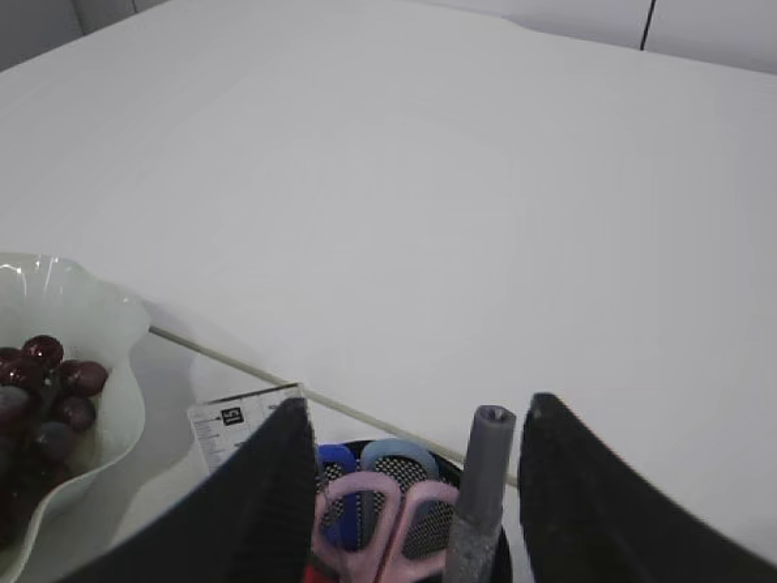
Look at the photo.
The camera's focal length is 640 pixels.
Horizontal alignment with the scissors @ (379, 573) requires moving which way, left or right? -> In the photo, the scissors @ (379, 573) is found to the left of the gripper.
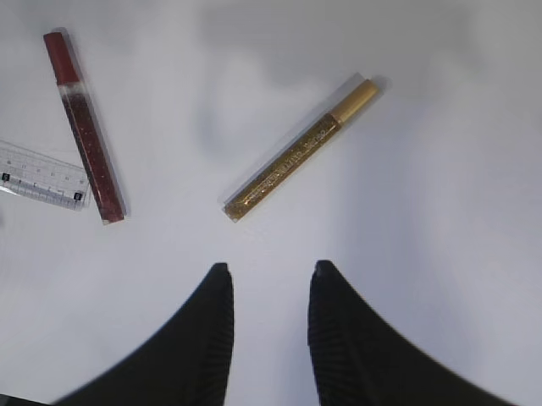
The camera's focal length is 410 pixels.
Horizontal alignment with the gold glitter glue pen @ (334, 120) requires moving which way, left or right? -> In the photo, the gold glitter glue pen @ (334, 120) is found to the right of the gripper.
